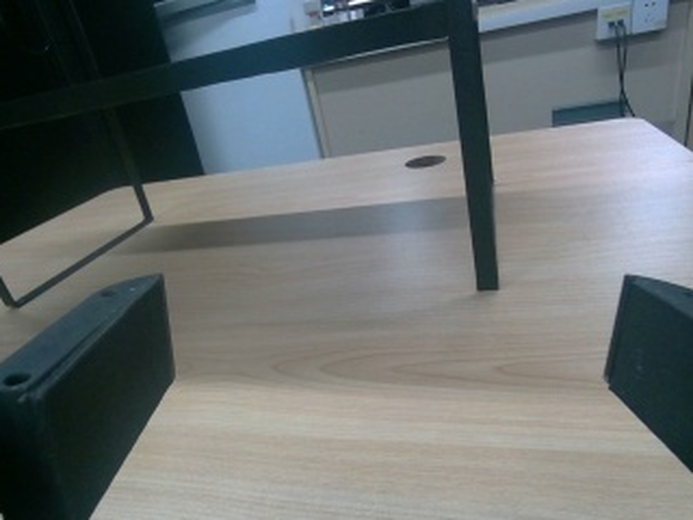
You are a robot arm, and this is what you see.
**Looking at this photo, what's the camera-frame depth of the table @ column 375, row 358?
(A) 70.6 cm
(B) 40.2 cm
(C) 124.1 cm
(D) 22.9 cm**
D

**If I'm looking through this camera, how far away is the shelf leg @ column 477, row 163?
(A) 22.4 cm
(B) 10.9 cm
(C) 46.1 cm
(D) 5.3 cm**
A

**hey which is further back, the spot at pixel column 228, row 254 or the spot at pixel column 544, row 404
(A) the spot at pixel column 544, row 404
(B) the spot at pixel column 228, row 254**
B

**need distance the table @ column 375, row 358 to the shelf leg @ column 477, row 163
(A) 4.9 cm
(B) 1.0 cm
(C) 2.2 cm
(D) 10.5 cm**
D

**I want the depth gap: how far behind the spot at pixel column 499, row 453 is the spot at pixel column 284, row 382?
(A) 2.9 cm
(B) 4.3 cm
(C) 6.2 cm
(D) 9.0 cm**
C

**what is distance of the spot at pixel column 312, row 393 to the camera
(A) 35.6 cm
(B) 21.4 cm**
B

